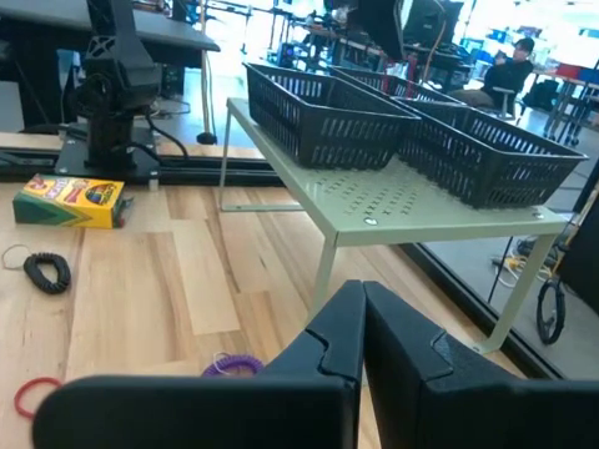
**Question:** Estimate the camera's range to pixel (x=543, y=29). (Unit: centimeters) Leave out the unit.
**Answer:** 367.5

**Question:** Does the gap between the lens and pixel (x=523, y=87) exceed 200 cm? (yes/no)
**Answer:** Yes.

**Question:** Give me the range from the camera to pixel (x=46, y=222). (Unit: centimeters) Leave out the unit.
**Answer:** 46.5

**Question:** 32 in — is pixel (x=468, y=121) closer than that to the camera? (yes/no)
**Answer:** Yes.

